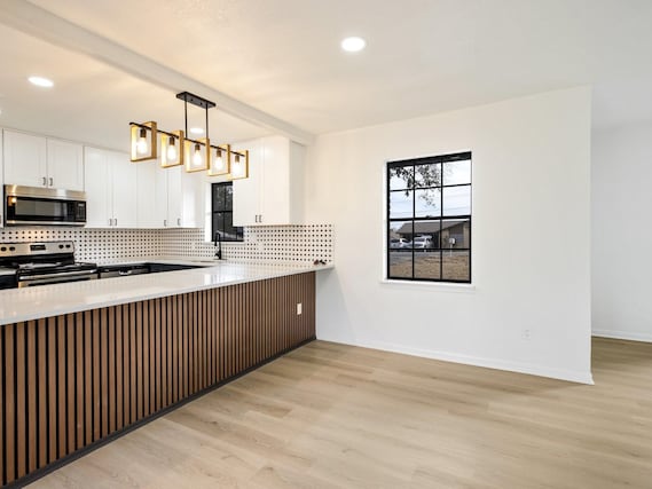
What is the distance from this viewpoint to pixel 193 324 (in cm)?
282

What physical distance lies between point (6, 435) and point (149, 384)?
2.57 ft

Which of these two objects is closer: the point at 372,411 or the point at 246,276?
the point at 372,411

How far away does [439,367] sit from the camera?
3498 mm

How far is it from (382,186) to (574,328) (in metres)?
2.18

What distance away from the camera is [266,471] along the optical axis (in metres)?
1.98

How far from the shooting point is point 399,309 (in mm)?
3937

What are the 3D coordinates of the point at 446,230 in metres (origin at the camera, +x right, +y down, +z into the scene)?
(1.21, -0.14, 3.74)

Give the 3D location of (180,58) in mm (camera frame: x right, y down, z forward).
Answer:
(-977, -1247, 2504)

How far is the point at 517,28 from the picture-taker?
7.08 ft

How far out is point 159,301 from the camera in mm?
2564

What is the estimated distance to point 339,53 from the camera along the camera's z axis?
2447mm

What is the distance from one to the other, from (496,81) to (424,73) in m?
0.63

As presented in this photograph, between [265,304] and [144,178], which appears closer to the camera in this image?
[265,304]

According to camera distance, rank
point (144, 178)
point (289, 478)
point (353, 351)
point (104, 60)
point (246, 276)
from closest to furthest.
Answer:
point (289, 478)
point (104, 60)
point (246, 276)
point (353, 351)
point (144, 178)

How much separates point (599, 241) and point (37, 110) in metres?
6.19

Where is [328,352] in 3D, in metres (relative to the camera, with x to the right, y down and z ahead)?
(0.03, 1.15, 3.98)

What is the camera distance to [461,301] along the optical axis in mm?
3605

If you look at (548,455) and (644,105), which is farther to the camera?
(644,105)

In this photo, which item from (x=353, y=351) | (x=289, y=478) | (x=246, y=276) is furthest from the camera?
(x=353, y=351)

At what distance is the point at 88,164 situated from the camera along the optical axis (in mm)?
4738

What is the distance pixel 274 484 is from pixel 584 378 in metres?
2.71

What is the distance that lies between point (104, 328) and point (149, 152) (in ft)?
3.92
